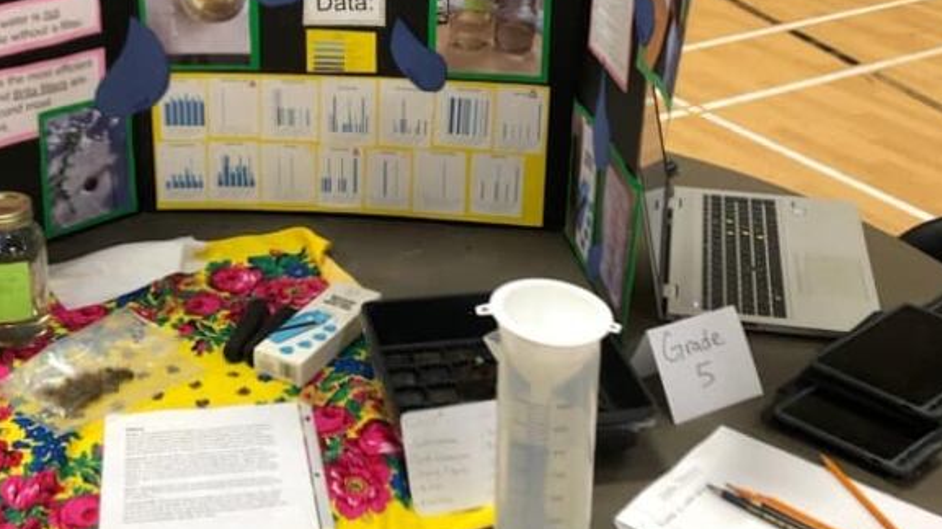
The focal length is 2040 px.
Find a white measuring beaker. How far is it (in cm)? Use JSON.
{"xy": [546, 466], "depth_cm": 164.0}
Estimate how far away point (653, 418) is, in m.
1.939
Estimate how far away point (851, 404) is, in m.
1.984
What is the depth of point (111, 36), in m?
2.322
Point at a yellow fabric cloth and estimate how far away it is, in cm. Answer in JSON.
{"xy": [51, 482], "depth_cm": 186.9}
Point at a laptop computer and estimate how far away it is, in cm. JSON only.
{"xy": [751, 248], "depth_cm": 224.6}
